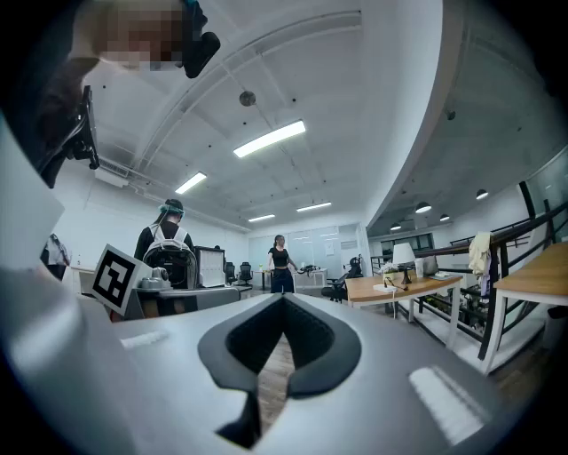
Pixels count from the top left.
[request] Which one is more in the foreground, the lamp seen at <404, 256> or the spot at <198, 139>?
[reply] the lamp seen at <404, 256>
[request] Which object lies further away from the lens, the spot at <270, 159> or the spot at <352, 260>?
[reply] the spot at <270, 159>
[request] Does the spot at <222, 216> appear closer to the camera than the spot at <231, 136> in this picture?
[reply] no
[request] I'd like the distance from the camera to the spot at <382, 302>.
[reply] 2.5 ft
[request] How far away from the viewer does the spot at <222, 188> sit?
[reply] 14.2 ft
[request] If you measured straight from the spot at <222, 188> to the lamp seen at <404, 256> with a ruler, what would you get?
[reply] 16.1 ft
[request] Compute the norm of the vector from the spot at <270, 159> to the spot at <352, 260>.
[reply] 10.2 ft
